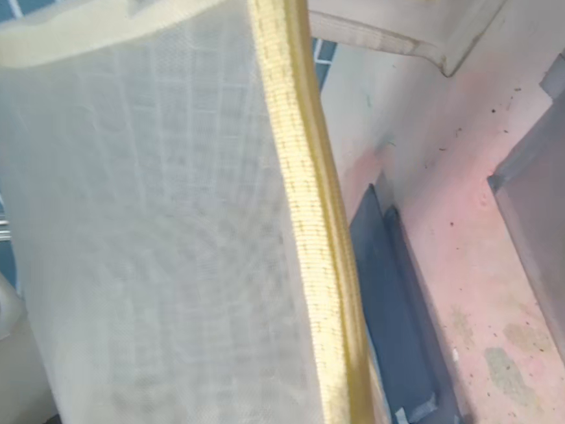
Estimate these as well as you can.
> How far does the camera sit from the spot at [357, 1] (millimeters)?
It's about 299 millimeters away.
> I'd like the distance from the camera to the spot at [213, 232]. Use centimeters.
Its depth is about 13.9 centimeters.
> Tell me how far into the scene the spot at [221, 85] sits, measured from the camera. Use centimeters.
The depth is 12.9 centimeters.
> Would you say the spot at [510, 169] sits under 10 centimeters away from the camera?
no
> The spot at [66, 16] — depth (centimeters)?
16.8 centimeters, roughly.
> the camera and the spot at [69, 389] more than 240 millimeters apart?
no
